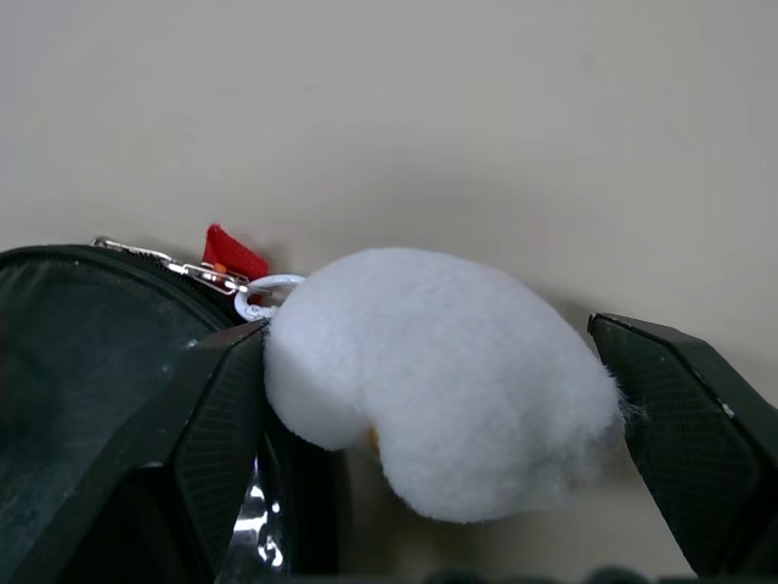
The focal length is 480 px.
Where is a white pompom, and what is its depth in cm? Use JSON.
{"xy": [444, 378], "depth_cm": 7.3}
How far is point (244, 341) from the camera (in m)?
0.083
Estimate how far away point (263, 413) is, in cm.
9.2
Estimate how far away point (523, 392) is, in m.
0.073
